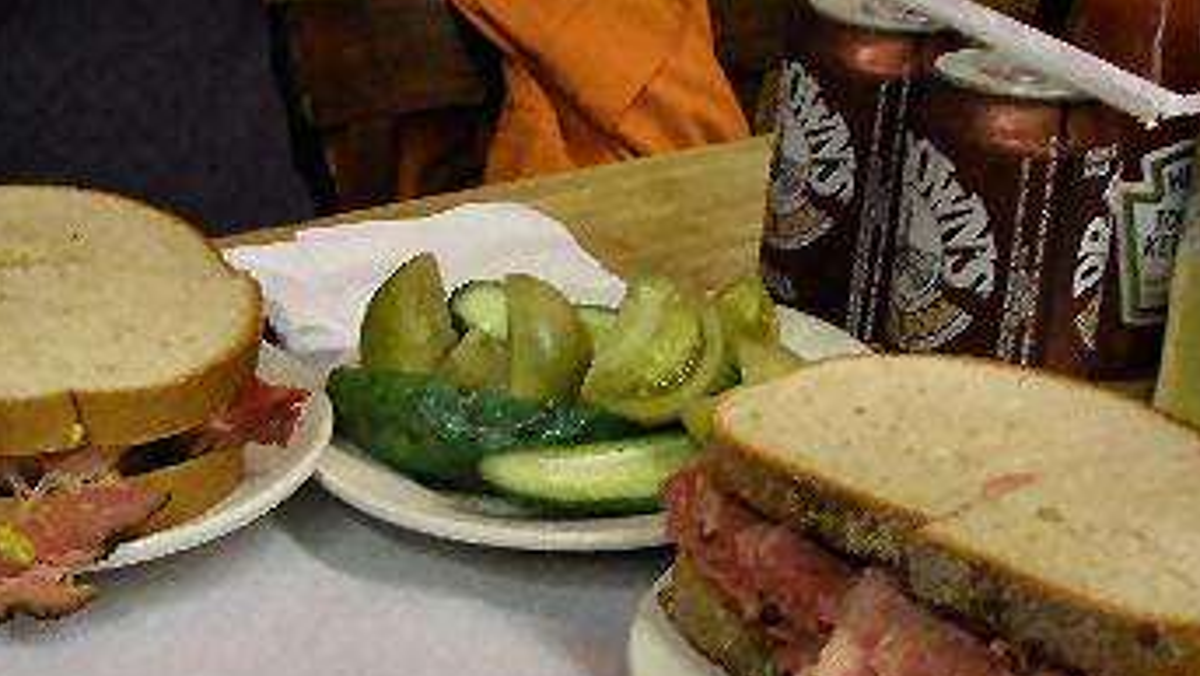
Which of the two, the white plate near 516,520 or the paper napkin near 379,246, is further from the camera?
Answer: the paper napkin
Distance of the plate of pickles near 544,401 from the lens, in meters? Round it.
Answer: 0.88 meters
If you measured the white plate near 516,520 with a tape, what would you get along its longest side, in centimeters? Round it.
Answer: 16 centimeters
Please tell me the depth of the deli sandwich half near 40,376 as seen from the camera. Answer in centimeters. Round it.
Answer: 82 centimeters
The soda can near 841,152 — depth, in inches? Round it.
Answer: 37 inches
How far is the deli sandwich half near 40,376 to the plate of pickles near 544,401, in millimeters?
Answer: 153 millimeters
